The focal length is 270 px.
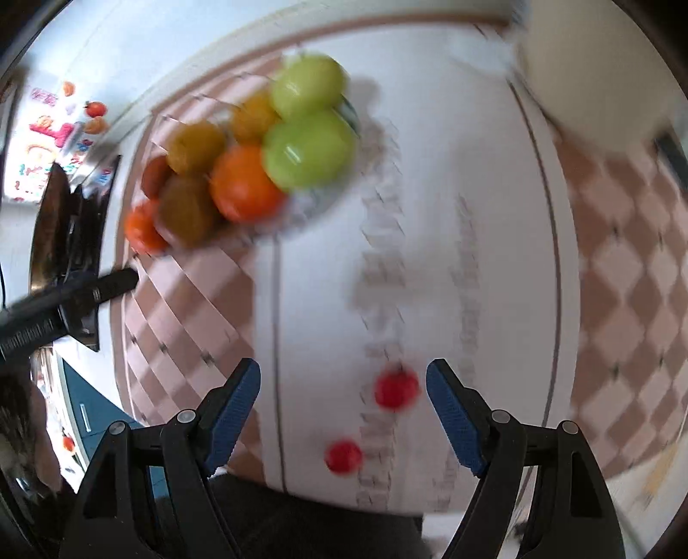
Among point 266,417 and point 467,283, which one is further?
point 266,417

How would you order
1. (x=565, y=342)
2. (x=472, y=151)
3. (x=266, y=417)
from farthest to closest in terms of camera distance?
1. (x=266, y=417)
2. (x=472, y=151)
3. (x=565, y=342)

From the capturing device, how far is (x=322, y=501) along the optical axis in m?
0.194

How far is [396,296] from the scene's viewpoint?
18.4cm

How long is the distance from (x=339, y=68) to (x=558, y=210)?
0.616 ft

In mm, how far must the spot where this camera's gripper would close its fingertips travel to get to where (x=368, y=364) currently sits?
63

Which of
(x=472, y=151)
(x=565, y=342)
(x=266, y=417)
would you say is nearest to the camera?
(x=565, y=342)

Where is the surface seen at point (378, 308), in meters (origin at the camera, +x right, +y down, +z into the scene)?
(0.026, 0.011, 0.187)

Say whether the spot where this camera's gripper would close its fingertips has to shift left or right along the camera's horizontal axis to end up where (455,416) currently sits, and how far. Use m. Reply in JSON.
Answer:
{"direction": "right", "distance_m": 0.038}

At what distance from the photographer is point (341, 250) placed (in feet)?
0.645

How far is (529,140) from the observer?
152mm

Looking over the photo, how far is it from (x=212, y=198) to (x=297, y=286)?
99mm

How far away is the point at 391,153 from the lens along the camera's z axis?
7.38 inches

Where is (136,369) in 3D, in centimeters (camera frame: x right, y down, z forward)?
(-29.0, 10.8, 28.1)

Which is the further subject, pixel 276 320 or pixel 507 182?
pixel 276 320

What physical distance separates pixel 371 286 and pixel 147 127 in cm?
49.7

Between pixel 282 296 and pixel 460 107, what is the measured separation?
0.733ft

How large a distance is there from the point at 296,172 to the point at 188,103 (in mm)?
329

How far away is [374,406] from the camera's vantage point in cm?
18.5

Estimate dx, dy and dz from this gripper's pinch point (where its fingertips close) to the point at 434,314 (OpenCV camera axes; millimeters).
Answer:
(62, -21, 46)

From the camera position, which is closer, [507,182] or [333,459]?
[507,182]

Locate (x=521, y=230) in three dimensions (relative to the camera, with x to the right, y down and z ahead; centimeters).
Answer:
(12.9, -4.5, 15.7)

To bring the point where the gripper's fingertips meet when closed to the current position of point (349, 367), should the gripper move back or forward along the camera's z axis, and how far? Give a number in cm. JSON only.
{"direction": "forward", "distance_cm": 6.3}

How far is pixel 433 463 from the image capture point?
0.168 meters

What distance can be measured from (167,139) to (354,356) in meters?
0.396

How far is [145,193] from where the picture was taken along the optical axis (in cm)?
21.1

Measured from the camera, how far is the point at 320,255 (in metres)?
0.202
